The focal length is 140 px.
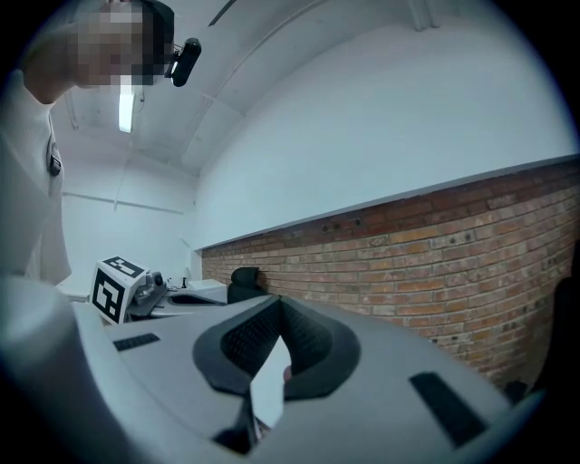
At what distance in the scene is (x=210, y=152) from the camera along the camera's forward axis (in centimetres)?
208.3

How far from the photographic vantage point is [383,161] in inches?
19.13

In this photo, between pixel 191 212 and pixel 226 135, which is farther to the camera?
pixel 191 212

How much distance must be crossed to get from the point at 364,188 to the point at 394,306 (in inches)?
22.73

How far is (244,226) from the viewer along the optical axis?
1122 mm

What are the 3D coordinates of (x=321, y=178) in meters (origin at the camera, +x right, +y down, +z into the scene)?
(0.191, -0.279, 0.687)

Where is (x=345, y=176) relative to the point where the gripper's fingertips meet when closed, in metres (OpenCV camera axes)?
(0.298, -0.319, 0.495)

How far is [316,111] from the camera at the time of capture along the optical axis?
73.5cm

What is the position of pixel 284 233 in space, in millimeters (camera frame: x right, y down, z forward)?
(-9, 14, 1015)

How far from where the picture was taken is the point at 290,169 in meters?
0.836

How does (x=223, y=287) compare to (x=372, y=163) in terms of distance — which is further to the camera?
(x=223, y=287)

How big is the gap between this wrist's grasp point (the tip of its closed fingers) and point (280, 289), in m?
0.953

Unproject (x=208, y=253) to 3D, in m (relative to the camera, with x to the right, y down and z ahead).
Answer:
(-1.217, 0.348, 2.011)

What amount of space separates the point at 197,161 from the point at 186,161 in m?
0.221

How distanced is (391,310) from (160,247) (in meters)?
2.879

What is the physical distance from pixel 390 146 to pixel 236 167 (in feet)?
4.475

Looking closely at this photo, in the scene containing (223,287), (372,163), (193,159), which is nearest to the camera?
(372,163)

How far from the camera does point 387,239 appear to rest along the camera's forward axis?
1.879ft

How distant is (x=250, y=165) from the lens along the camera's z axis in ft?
3.788

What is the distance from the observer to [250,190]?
1.105 metres

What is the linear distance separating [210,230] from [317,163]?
1505 mm

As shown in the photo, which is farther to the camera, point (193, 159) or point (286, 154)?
point (193, 159)

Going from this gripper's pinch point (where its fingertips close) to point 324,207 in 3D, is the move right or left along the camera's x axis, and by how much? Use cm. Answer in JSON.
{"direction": "right", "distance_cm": 20.4}

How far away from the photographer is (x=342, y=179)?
0.613m

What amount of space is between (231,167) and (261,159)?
0.583 metres

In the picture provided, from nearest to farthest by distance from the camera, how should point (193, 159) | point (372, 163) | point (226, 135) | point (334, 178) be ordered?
point (372, 163), point (334, 178), point (226, 135), point (193, 159)

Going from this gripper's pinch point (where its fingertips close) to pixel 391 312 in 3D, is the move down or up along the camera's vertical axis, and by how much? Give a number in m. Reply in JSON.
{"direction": "down", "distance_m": 0.336}
